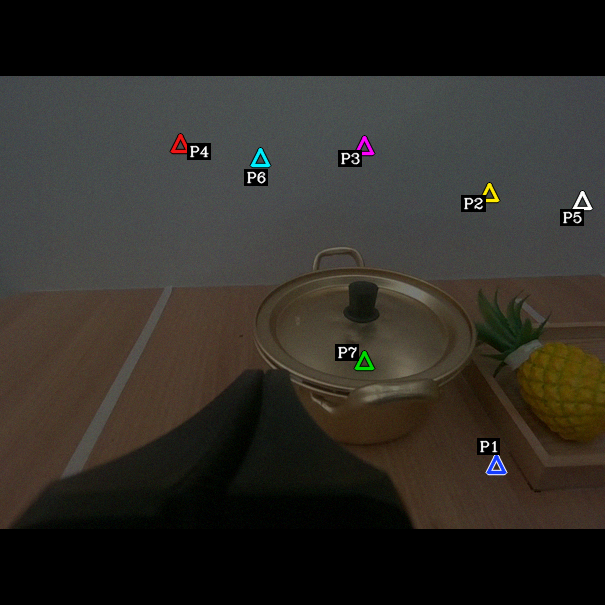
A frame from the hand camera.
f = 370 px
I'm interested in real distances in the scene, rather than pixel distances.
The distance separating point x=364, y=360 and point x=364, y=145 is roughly 28 cm.
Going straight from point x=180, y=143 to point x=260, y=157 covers 9 cm.
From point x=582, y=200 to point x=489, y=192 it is 13 cm.
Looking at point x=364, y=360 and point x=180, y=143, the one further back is point x=180, y=143.
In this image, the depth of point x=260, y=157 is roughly 42 cm.
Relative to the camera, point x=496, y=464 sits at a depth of 26 cm.
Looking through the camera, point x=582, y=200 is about 47 cm away.
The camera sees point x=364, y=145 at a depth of 42 cm.
